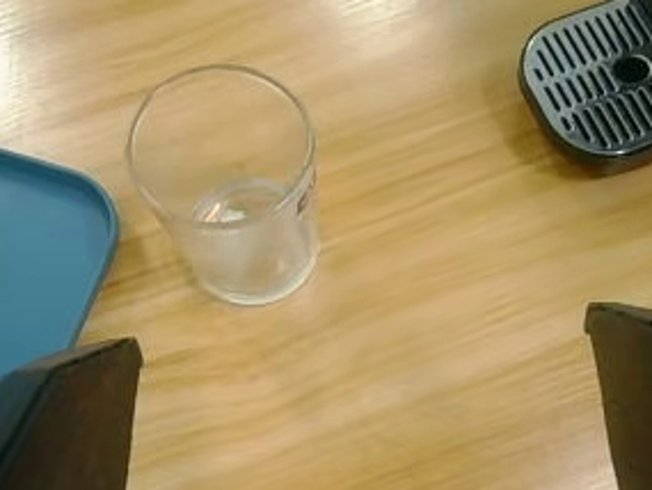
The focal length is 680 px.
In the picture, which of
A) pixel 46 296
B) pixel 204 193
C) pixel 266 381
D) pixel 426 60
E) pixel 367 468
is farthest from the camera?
pixel 426 60

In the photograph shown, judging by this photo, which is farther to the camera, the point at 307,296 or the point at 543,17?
the point at 543,17

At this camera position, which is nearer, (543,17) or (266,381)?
(266,381)

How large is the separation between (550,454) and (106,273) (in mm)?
230

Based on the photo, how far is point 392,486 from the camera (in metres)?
0.292

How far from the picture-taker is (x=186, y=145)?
33.6 cm

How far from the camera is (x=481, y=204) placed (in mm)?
357

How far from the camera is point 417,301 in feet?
1.094

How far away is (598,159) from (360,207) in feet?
0.386

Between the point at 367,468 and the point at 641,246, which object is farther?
the point at 641,246

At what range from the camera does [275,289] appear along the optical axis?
1.071 feet

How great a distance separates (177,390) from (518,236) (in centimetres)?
18.5

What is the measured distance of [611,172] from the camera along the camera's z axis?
352 mm

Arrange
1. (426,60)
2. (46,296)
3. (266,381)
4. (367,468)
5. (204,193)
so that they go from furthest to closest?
(426,60), (204,193), (46,296), (266,381), (367,468)

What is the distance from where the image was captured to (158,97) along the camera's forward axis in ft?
0.941

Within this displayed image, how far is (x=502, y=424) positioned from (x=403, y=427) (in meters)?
0.046

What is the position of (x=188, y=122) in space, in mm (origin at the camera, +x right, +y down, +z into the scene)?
(-60, -52, 318)

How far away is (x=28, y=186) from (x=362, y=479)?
8.91 inches

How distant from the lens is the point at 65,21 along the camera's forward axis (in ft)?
1.364

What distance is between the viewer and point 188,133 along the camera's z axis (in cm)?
32.8

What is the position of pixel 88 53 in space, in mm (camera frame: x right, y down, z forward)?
(-129, -101, 406)

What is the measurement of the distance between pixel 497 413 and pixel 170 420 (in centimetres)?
15.3

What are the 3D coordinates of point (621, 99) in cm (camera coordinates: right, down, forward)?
(14.5, -7.0, 35.1)
